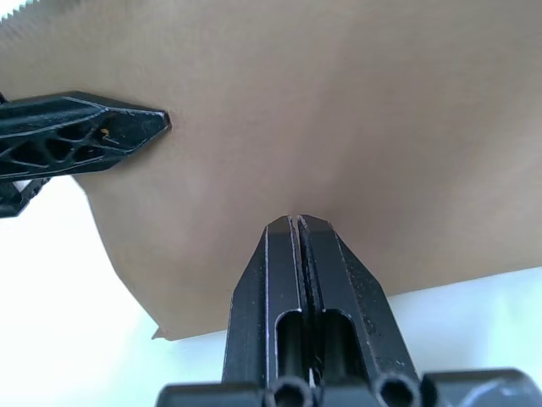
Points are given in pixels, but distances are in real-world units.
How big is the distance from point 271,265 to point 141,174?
63 millimetres

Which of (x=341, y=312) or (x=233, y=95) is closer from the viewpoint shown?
(x=341, y=312)

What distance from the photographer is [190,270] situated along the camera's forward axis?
12.6 centimetres

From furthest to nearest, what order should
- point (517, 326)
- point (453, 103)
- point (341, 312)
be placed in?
point (517, 326)
point (453, 103)
point (341, 312)

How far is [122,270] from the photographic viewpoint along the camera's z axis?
0.421ft

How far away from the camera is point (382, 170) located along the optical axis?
0.316 ft

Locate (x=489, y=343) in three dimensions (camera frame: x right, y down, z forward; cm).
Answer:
(8.2, 5.1, 12.1)

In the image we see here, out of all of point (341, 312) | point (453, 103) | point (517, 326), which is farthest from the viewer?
point (517, 326)

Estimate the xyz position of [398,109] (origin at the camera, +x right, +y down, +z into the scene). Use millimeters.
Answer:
(35, -25, 87)

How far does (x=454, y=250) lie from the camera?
111 mm

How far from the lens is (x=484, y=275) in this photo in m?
0.124

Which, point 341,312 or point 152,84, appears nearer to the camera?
point 341,312

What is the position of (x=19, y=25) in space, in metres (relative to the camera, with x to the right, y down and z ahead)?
(-0.070, -0.050, 0.093)

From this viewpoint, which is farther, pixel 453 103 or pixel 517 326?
pixel 517 326

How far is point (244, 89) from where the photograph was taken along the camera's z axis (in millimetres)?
100

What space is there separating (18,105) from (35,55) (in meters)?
0.016

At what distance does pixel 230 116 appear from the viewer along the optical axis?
3.96 inches

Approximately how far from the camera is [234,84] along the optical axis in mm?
100

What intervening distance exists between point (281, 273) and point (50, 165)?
9.0 centimetres

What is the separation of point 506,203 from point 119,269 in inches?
5.32

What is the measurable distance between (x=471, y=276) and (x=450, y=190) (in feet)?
0.150

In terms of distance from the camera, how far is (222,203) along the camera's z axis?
0.363 feet
